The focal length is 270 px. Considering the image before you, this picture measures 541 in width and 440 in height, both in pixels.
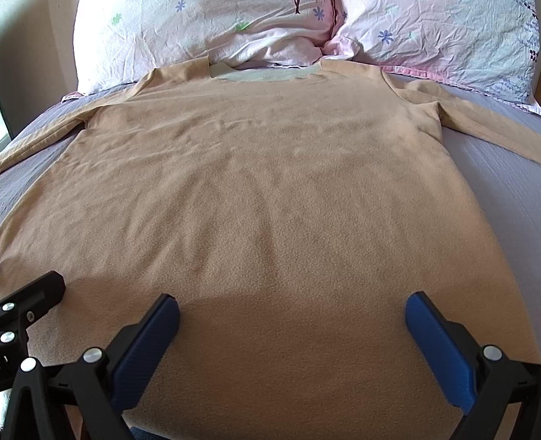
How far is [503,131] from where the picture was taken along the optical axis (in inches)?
9.47

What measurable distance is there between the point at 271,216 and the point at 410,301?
88 mm

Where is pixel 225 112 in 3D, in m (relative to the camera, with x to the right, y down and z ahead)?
(-0.049, -0.113, 0.272)

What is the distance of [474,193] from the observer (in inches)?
6.20

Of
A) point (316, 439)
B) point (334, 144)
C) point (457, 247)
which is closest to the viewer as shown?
point (316, 439)

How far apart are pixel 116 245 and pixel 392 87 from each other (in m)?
0.35

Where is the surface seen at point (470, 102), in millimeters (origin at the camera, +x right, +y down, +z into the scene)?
(296, -179, 301)

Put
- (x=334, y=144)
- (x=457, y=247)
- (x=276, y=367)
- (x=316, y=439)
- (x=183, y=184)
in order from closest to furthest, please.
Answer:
1. (x=316, y=439)
2. (x=276, y=367)
3. (x=457, y=247)
4. (x=183, y=184)
5. (x=334, y=144)

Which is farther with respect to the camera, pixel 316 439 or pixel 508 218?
pixel 508 218

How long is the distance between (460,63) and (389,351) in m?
0.50

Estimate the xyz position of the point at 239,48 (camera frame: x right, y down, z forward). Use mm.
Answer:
(-56, -289, 394)

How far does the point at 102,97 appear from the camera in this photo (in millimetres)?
395

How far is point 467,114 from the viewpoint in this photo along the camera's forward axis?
0.27 metres

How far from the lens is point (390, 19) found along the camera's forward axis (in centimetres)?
32.5

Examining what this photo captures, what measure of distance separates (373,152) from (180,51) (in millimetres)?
384

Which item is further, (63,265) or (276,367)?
(63,265)

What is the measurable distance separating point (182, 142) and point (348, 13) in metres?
0.39

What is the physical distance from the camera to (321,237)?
0.14 metres

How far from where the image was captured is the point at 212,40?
379mm

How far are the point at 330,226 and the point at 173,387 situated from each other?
0.11m

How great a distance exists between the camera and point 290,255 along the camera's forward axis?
0.14 meters

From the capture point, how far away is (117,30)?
360 millimetres

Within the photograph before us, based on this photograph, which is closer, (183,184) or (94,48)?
(183,184)
